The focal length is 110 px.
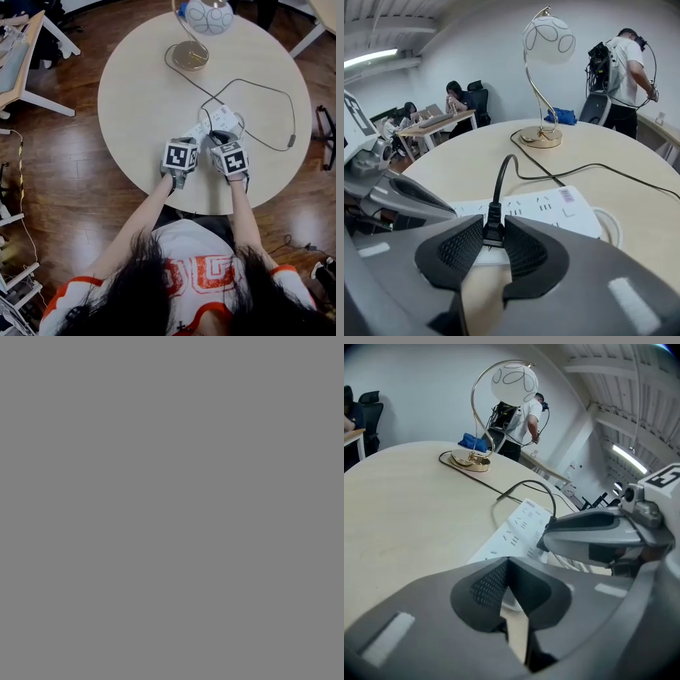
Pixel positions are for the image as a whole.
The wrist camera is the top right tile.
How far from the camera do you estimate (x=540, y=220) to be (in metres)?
0.136

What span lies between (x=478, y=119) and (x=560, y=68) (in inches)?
52.92

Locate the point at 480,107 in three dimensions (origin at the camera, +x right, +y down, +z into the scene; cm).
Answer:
(-48.9, -98.5, 158.9)

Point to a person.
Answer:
[625, 60]

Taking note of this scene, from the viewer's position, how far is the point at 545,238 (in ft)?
0.229

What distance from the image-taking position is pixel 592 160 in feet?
0.889

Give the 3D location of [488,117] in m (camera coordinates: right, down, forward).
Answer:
(-0.377, -0.845, 1.705)

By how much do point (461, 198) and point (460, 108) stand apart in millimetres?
1407

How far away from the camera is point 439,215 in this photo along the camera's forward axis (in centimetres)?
9.6

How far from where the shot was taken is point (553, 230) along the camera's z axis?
79 millimetres

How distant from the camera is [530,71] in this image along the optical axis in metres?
1.213

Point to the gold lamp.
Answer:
(550,44)

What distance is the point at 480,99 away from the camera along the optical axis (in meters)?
1.553

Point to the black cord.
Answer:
[500,179]

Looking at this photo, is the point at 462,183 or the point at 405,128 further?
the point at 405,128

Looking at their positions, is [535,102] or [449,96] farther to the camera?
[535,102]

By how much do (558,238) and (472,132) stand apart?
53.3cm

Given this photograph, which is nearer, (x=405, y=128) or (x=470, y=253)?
(x=470, y=253)

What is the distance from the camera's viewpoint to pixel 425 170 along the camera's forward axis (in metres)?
0.279

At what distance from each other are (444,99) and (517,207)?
9.429 ft

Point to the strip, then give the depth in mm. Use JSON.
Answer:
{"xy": [548, 200], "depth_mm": 159}
